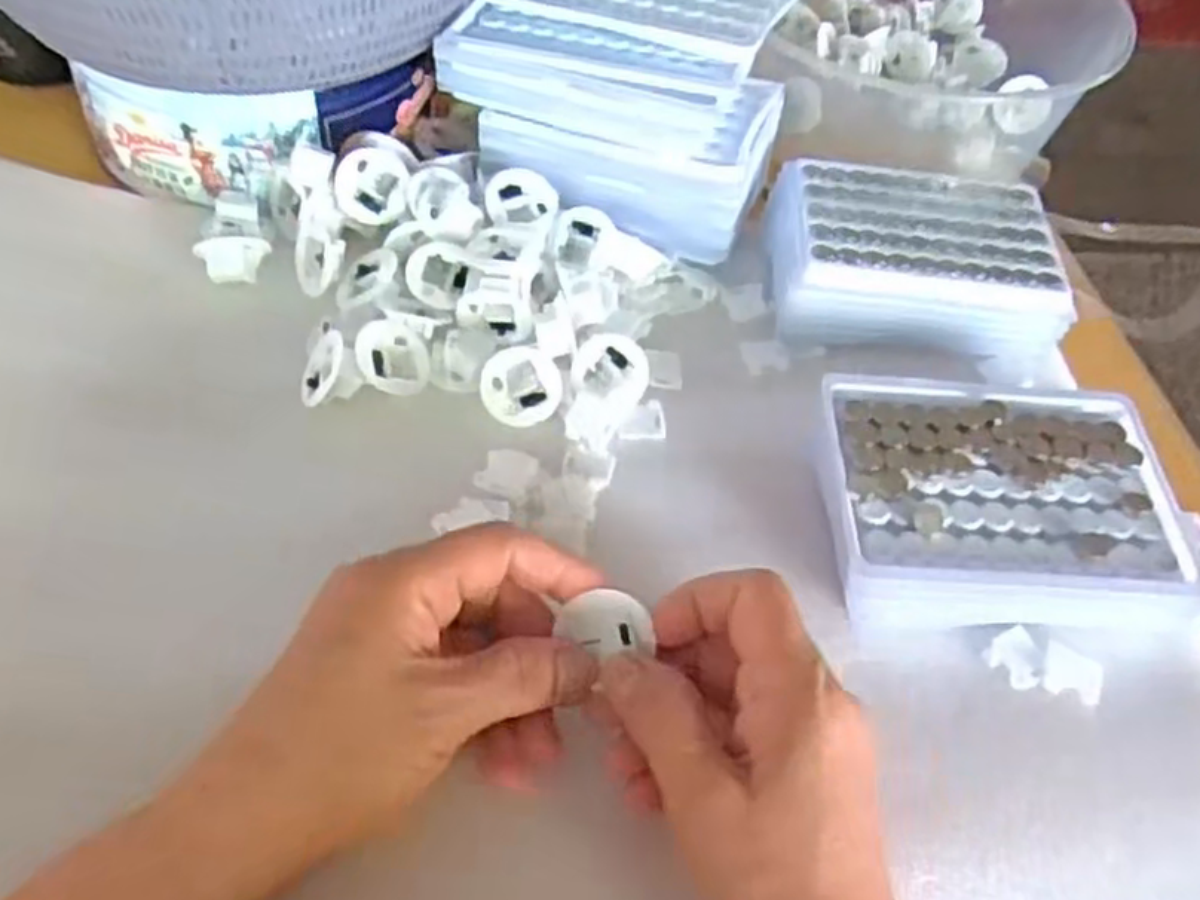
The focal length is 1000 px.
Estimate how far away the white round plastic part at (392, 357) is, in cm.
41.2
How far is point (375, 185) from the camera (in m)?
0.449
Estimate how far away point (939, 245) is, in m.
0.457
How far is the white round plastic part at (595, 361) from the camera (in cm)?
41.7
